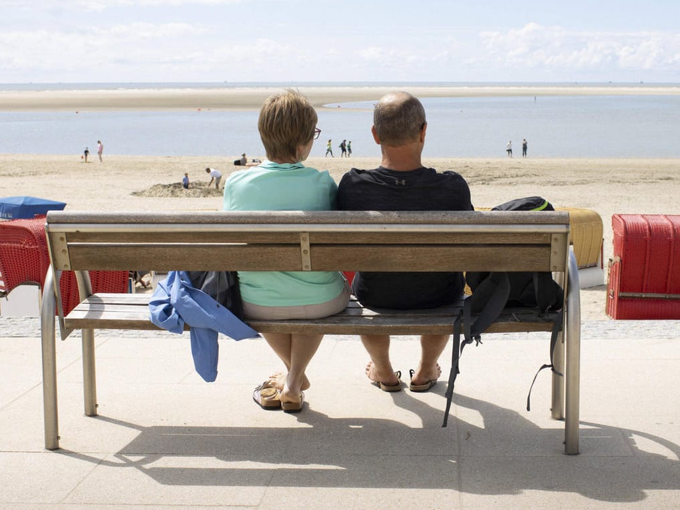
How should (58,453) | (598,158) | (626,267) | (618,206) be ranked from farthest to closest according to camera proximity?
(598,158) → (618,206) → (626,267) → (58,453)

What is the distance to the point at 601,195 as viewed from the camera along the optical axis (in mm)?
27106

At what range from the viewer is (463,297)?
4.42 meters

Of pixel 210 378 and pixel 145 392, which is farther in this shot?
pixel 145 392

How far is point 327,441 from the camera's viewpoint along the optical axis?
4.16m

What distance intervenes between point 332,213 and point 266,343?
6.85 ft

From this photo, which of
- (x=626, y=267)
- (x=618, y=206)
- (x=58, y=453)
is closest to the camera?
(x=58, y=453)

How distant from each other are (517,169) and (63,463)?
33.2 meters

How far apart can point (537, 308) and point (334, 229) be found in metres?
0.90

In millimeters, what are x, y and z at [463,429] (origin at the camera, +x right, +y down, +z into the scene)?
(525, 738, 4249)

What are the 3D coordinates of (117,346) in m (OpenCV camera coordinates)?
(-1.25, 0.52, 5.84)

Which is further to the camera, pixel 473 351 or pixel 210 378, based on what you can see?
pixel 473 351

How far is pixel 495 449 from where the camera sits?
13.1 ft

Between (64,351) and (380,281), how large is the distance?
8.20 ft

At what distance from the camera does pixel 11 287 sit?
29.2 feet

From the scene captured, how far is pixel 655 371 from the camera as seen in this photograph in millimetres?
5027

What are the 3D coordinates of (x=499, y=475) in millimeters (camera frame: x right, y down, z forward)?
(592, 817, 3705)

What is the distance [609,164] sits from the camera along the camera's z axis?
1585 inches

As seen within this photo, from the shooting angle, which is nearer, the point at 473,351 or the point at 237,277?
the point at 237,277

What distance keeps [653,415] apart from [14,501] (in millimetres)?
2608

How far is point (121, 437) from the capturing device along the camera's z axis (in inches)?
169

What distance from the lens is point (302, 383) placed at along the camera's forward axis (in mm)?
4580

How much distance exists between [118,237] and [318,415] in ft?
3.97
